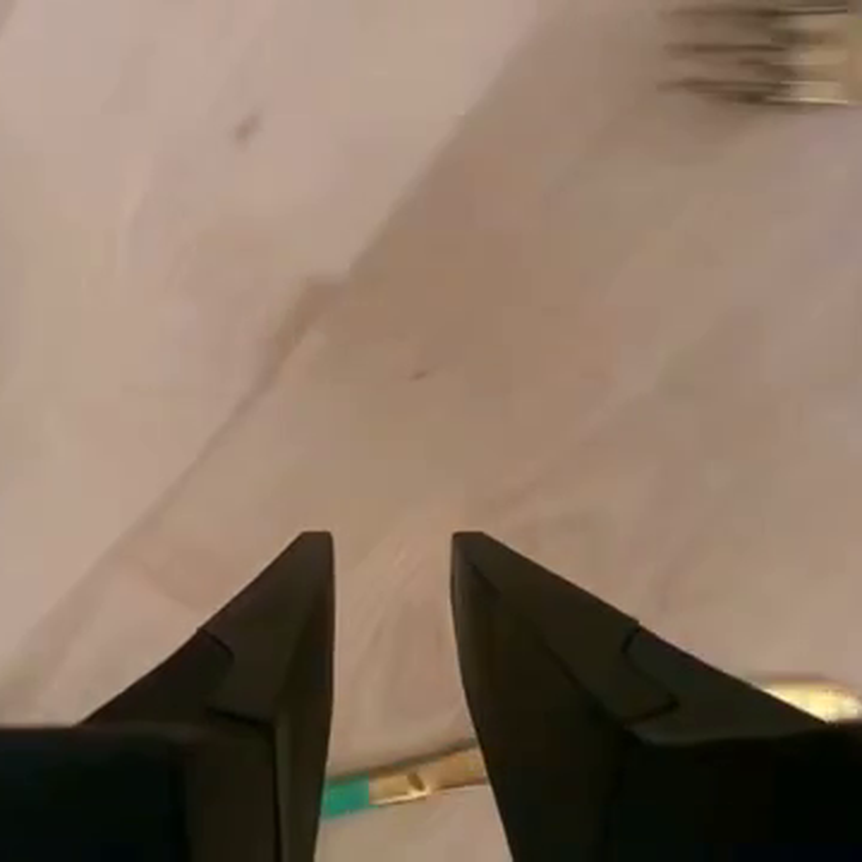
The TCP reaches the fork at (x=793, y=51) after a tool-frame translation of nine centimetres to the right, eight centimetres up and nine centimetres forward.
